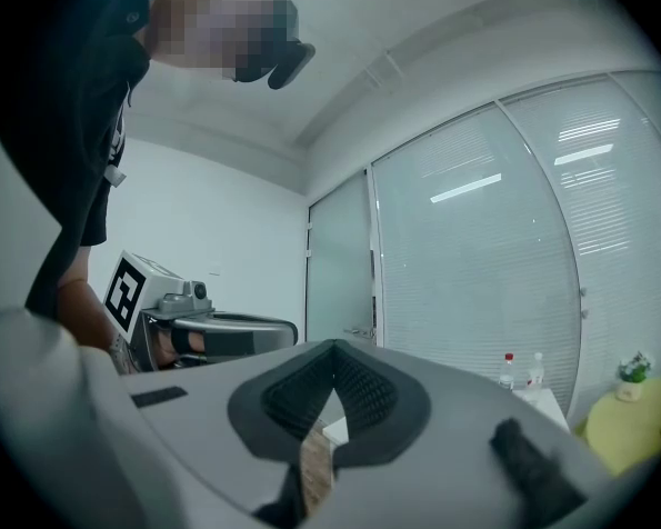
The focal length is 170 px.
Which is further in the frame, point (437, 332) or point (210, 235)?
point (210, 235)

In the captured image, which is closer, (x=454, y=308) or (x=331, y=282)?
(x=454, y=308)

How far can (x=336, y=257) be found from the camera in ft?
5.17

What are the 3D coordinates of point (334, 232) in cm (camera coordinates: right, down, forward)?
(4.4, -31.6, 164.9)

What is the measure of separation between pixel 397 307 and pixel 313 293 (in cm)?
90.4

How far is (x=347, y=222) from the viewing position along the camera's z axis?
5.068 ft

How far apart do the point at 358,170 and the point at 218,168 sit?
1508mm

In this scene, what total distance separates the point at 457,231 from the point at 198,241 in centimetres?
201.9

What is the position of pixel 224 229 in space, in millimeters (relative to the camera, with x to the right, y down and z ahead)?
(-1030, -335, 1461)

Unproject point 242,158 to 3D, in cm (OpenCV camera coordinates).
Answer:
(-104.9, -125.3, 165.3)

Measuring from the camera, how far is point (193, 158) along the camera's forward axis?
1.31m

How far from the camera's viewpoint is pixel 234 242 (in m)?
1.50

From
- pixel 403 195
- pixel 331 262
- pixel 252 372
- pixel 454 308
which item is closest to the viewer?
pixel 252 372

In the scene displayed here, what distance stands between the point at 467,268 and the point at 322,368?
1.05m

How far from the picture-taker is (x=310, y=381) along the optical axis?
0.257ft

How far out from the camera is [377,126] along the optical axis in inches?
54.96

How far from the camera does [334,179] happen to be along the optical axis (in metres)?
1.73

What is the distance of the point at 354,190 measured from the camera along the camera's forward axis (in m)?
1.54

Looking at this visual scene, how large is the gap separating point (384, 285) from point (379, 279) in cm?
5.7

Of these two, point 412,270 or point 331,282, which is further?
point 331,282

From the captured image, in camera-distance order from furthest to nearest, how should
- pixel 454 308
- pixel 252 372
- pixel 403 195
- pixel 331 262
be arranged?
pixel 331 262, pixel 403 195, pixel 454 308, pixel 252 372

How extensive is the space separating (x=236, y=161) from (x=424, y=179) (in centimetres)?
195.5

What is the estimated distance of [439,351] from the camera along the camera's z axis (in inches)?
32.01
